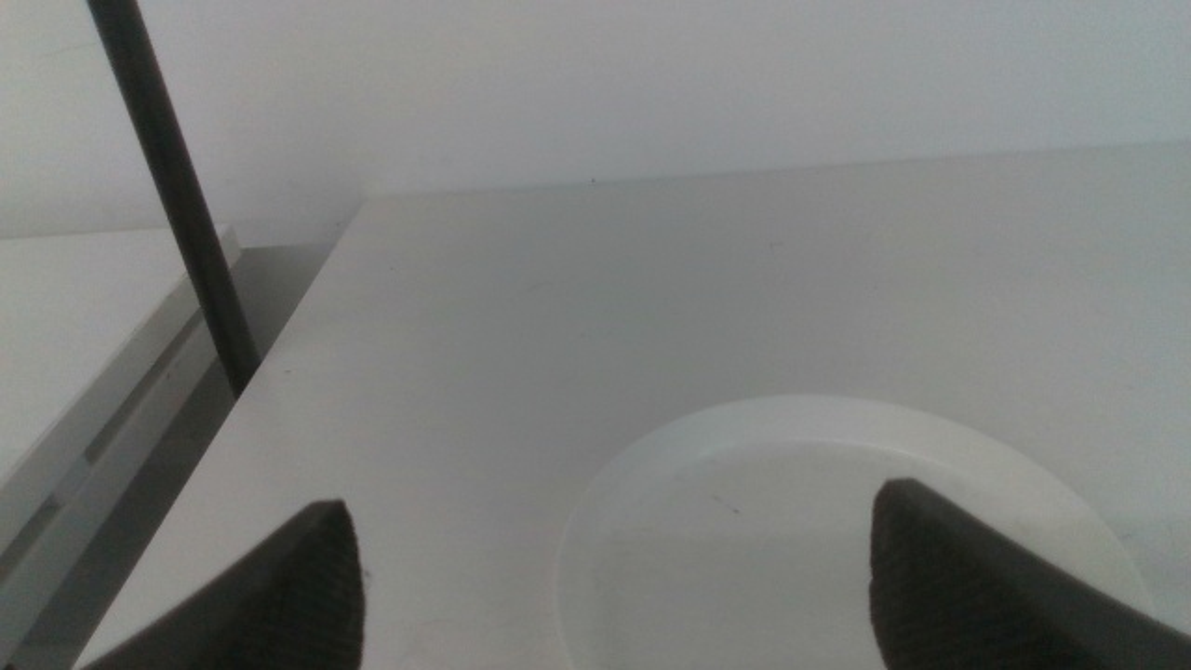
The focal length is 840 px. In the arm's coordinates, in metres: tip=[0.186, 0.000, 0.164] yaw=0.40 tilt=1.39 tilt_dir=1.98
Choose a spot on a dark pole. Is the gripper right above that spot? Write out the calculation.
Dark pole: pixel (177, 187)
Spot straight below the gripper: below the picture
Gap right in the picture ≈ -0.197 m
Gap up in the picture ≈ 0.283 m
Picture right, in the arm's axes = (cos(yaw), sin(yaw)) = (cos(0.40), sin(0.40)) = (0.921, 0.389)
Picture up, in the arm's axes = (-sin(yaw), cos(yaw)) = (-0.389, 0.921)
Move = gap right × picture right + gap up × picture up = -0.197 × (0.921, 0.389) + 0.283 × (-0.389, 0.921) = (-0.292, 0.184) m
Target = tip + move = (0.186, 0.000) + (-0.292, 0.184) = (-0.106, 0.184) m
Length of the move = √((-0.292)² + 0.184²) = 0.345 m
Lined up (within 0.02 m)? 0.345 ≥ 0.02, so no
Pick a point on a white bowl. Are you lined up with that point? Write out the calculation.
White bowl: pixel (840, 522)
Spot straight below the gripper: below the picture
Gap right in the picture ≈ 0.082 m
Gap up in the picture ≈ 0.147 m
Picture right, in the arm's axes = (cos(yaw), sin(yaw)) = (cos(0.40), sin(0.40)) = (0.921, 0.389)
Picture up, in the arm's axes = (-sin(yaw), cos(yaw)) = (-0.389, 0.921)
Move = gap right × picture right + gap up × picture up = 0.082 × (0.921, 0.389) + 0.147 × (-0.389, 0.921) = (0.018, 0.167) m
Target = tip + move = (0.186, 0.000) + (0.018, 0.167) = (0.204, 0.167) m
Length of the move = √(0.018² + 0.167²) = 0.168 m
Lined up (within 0.02 m)? 0.168 ≥ 0.02, so no
